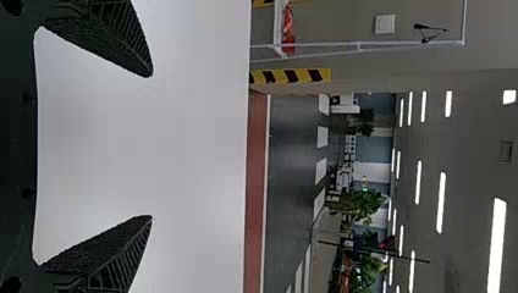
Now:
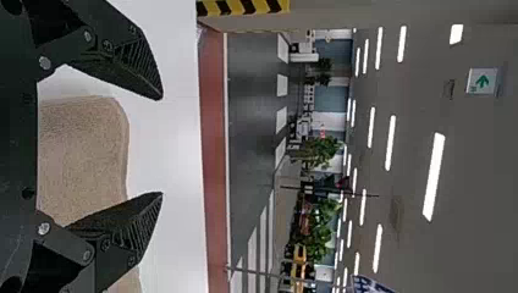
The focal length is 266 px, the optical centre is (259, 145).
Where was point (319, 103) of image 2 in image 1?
[361, 153]
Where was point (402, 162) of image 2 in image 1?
[457, 226]
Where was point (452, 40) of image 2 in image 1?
[506, 101]
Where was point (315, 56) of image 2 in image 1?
[357, 108]
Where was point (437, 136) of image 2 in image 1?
[498, 201]
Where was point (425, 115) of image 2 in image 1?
[481, 176]
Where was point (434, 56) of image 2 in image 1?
[486, 115]
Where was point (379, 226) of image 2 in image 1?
out of view
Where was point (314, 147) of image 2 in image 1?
[355, 200]
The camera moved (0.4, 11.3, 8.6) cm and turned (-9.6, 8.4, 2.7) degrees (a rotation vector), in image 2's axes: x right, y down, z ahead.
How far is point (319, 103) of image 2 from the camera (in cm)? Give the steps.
In image 1: (361, 153)
Lens distortion: small
With the camera's turn undone = (361, 153) rotated by (9.6, -8.4, -2.7) degrees = (318, 105)
Disparity in y = 105 - 103 = 2 px, too small to triangulate
Depth by eye ~ 1397.5 cm
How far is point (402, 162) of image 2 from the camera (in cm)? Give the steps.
In image 1: (457, 226)
Lens distortion: small
With the camera's turn undone = (457, 226) rotated by (9.6, -8.4, -2.7) degrees = (399, 167)
Disparity in y = 167 - 162 = 5 px, too small to triangulate
Depth by eye ~ 520.3 cm
